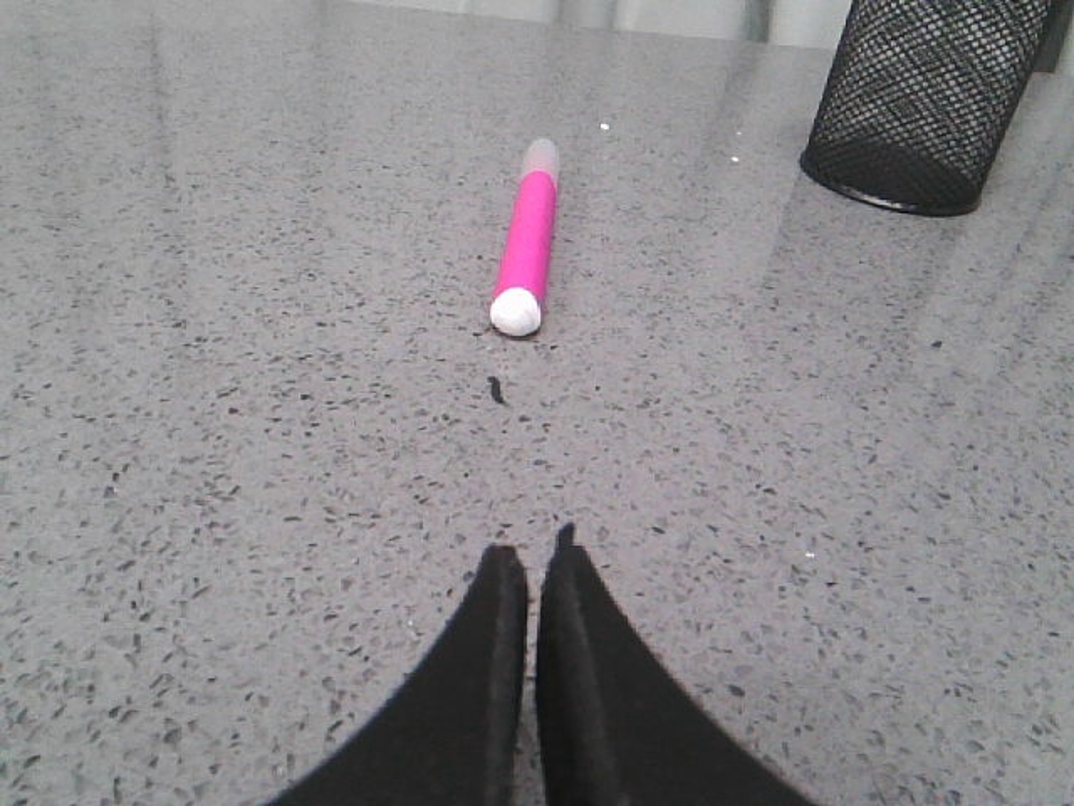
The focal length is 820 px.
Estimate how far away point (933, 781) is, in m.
0.145
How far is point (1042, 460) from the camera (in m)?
0.225
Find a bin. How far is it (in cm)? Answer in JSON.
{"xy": [932, 98], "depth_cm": 33.4}
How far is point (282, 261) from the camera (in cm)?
26.6
